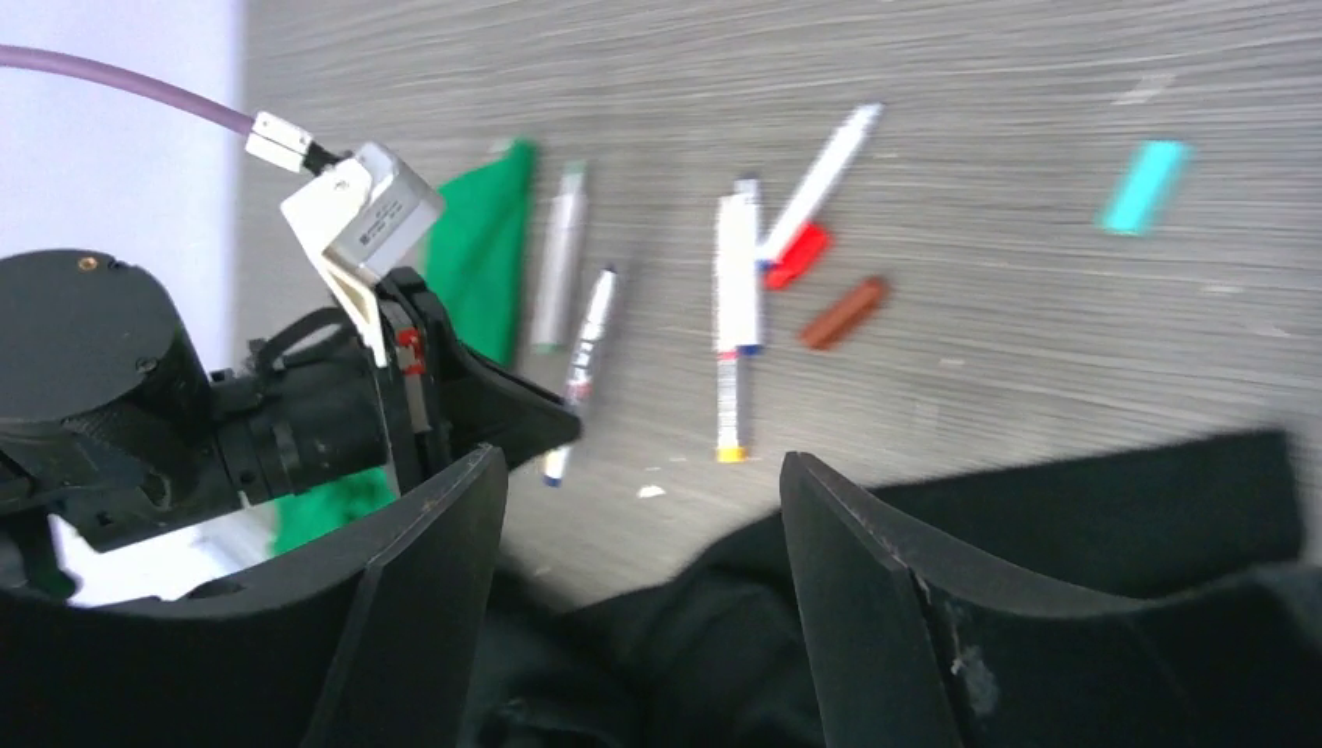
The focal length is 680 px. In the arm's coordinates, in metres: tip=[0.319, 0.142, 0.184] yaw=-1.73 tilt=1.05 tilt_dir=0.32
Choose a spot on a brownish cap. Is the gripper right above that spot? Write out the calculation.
Brownish cap: at (851, 310)
Going straight down, the gripper lands at: (896, 425)
Offset right in the image ≈ -0.015 m
Offset up in the image ≈ 0.049 m
Image right, in the arm's axes = (cos(yaw), sin(yaw)) = (cos(-1.73), sin(-1.73)) = (-0.159, -0.987)
Image up, in the arm's axes = (-sin(yaw), cos(yaw)) = (0.987, -0.159)
Move = offset right × image right + offset up × image up = -0.015 × (-0.159, -0.987) + 0.049 × (0.987, -0.159) = (0.051, 0.007) m
New position = tip + move = (0.319, 0.142) + (0.051, 0.007) = (0.370, 0.149) m
Length of the move = √(0.051² + 0.007²) = 0.051 m
Lined up (within 0.02 m)? 0.051 ≥ 0.02, so no
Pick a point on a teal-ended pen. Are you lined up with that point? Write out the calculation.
Teal-ended pen: at (1163, 155)
Going straight down, the gripper lands at: (896, 425)
Offset right in the image ≈ 0.091 m
Offset up in the image ≈ 0.094 m
Image right, in the arm's axes = (cos(yaw), sin(yaw)) = (cos(-1.73), sin(-1.73)) = (-0.159, -0.987)
Image up, in the arm's axes = (-sin(yaw), cos(yaw)) = (0.987, -0.159)
Move = offset right × image right + offset up × image up = 0.091 × (-0.159, -0.987) + 0.094 × (0.987, -0.159) = (0.078, -0.105) m
New position = tip + move = (0.319, 0.142) + (0.078, -0.105) = (0.397, 0.037) m
Length of the move = √(0.078² + (-0.105)²) = 0.131 m
Lined up (within 0.02 m)? 0.131 ≥ 0.02, so no
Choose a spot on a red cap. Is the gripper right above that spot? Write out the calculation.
Red cap: at (809, 242)
Going straight down, the gripper lands at: (896, 425)
Offset right in the image ≈ -0.033 m
Offset up in the image ≈ 0.080 m
Image right, in the arm's axes = (cos(yaw), sin(yaw)) = (cos(-1.73), sin(-1.73)) = (-0.159, -0.987)
Image up, in the arm's axes = (-sin(yaw), cos(yaw)) = (0.987, -0.159)
Move = offset right × image right + offset up × image up = -0.033 × (-0.159, -0.987) + 0.080 × (0.987, -0.159) = (0.084, 0.020) m
New position = tip + move = (0.319, 0.142) + (0.084, 0.020) = (0.403, 0.162) m
Length of the move = √(0.084² + 0.020²) = 0.086 m
Lined up (within 0.02 m)? 0.086 ≥ 0.02, so no
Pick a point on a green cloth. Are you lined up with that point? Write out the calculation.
Green cloth: at (474, 242)
Going straight down, the gripper lands at: (896, 425)
Offset right in the image ≈ -0.260 m
Offset up in the image ≈ 0.108 m
Image right, in the arm's axes = (cos(yaw), sin(yaw)) = (cos(-1.73), sin(-1.73)) = (-0.159, -0.987)
Image up, in the arm's axes = (-sin(yaw), cos(yaw)) = (0.987, -0.159)
Move = offset right × image right + offset up × image up = -0.260 × (-0.159, -0.987) + 0.108 × (0.987, -0.159) = (0.148, 0.239) m
New position = tip + move = (0.319, 0.142) + (0.148, 0.239) = (0.467, 0.381) m
Length of the move = √(0.148² + 0.239²) = 0.281 m
Lined up (within 0.02 m)? 0.281 ≥ 0.02, so no
